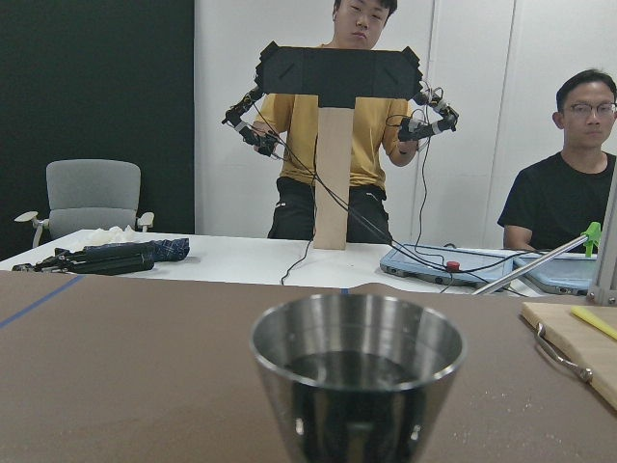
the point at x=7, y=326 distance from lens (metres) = 0.508
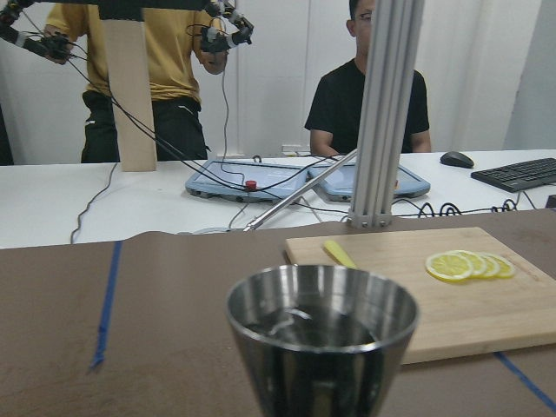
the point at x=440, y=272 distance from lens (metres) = 0.530
